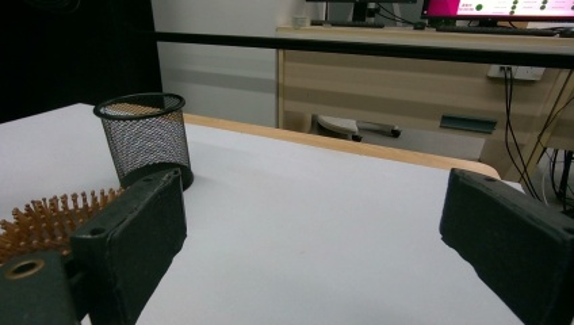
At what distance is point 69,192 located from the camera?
32.8 cm

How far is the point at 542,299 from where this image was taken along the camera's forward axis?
6.4 cm

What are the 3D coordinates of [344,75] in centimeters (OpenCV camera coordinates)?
(28.1, -42.0, 141.4)

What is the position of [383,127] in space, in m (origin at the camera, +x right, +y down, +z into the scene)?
(0.755, -0.266, 2.272)

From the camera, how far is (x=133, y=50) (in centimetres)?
144.6

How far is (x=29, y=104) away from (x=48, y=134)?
1.115 metres

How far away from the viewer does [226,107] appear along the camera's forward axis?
66.70 inches

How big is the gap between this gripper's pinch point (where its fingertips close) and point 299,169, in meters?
0.276

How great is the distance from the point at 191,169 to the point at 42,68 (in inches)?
54.60

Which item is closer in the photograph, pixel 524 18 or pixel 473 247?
pixel 473 247

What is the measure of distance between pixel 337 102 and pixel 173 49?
0.974 meters

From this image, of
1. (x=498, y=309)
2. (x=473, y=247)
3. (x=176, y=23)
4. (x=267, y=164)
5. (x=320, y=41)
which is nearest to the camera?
(x=473, y=247)

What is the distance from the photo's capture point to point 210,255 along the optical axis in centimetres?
24.9

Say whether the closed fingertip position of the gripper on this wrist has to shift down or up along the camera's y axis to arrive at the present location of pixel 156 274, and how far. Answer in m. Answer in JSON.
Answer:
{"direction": "down", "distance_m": 0.023}

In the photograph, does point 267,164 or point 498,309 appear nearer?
point 498,309

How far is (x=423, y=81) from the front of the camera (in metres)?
1.294

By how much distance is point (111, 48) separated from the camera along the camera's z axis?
140.5cm

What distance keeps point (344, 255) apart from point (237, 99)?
149.9cm

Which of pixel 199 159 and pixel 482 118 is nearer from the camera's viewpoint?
pixel 199 159

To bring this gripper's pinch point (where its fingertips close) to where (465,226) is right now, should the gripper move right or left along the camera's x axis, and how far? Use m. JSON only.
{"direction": "right", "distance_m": 0.044}

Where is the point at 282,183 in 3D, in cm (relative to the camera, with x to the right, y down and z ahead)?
(-0.5, 2.6, 35.7)

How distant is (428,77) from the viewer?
1.278 meters

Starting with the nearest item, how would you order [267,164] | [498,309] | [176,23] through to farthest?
[498,309]
[267,164]
[176,23]

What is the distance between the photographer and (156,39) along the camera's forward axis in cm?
135.0

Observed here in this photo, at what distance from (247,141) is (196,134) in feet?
0.293

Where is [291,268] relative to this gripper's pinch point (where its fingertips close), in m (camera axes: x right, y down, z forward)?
(-0.004, 0.079, 0.125)

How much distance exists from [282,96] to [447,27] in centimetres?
85.1
